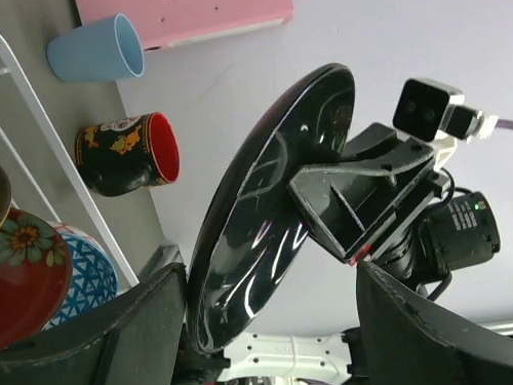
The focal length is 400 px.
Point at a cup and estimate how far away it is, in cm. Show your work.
Position in the image: (101, 50)
Edge pixels: (52, 70), (139, 41)
Apparent size = √((139 − 52)² + (70 − 41)²) = 92 px
True size ≈ 12.0 cm
Distance from the camera = focal length × true size ÷ apparent size = 400 × 12.0 ÷ 92 = 52.2 cm
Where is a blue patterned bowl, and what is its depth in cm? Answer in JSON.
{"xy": [93, 286], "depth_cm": 34.5}
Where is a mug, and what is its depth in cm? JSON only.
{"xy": [125, 155], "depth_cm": 53.1}
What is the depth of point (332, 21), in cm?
67.4
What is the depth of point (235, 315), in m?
0.209
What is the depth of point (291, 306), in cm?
89.4
